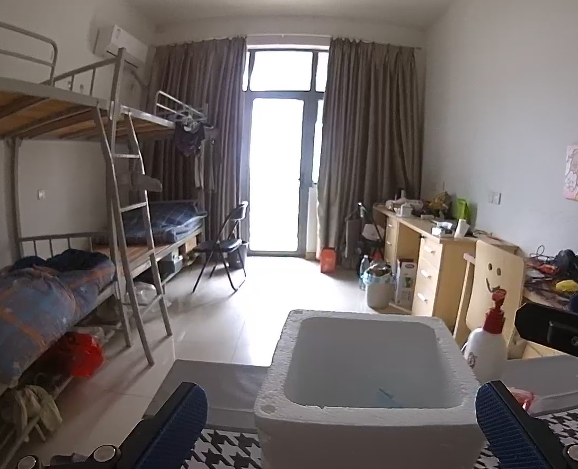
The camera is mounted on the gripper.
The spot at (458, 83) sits 2.55 m from the camera.
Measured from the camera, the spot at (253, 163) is 3.84 m away.
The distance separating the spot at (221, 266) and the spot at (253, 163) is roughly 1.28 m.
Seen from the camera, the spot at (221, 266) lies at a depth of 3.48 m.
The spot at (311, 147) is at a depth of 3.78 m.
